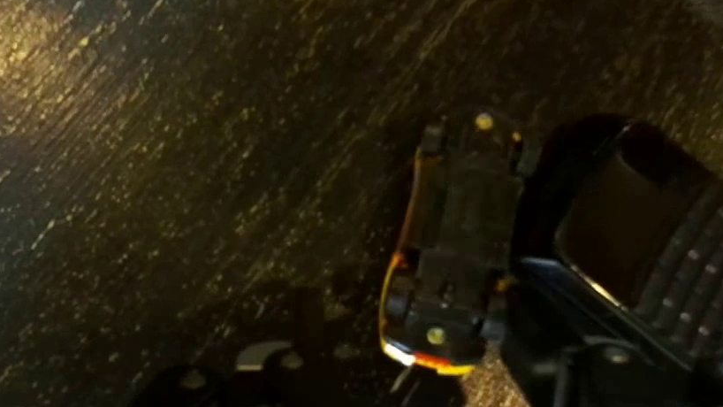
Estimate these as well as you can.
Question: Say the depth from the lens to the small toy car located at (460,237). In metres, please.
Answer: 0.170 metres

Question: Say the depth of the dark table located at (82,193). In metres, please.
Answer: 0.169 metres

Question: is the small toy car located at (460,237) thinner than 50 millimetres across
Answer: yes

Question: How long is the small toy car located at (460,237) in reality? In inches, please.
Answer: 2.8 inches

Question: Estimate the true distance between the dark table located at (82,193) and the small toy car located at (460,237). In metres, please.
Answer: 0.099 metres

